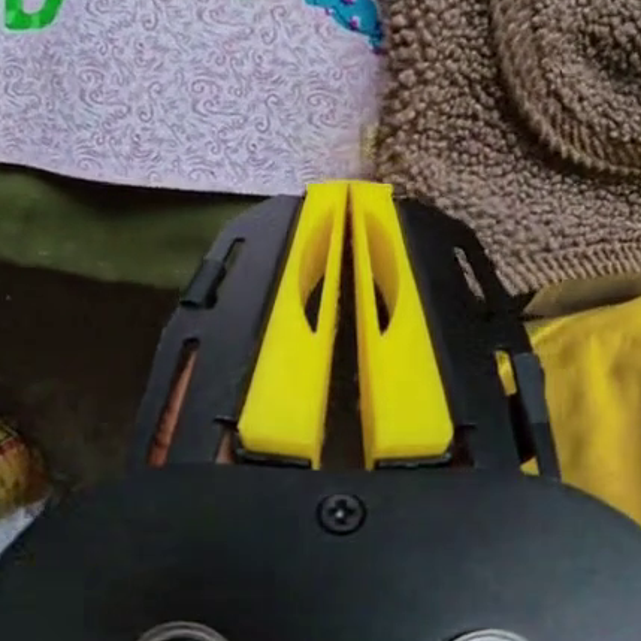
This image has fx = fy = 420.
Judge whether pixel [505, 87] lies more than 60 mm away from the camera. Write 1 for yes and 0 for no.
1

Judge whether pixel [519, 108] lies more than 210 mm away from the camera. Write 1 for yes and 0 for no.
0

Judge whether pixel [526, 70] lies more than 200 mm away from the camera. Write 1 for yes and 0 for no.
0

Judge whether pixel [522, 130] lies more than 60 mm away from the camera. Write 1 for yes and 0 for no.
1

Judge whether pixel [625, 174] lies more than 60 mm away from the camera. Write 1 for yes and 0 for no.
1

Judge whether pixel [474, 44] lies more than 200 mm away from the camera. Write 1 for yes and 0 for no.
0

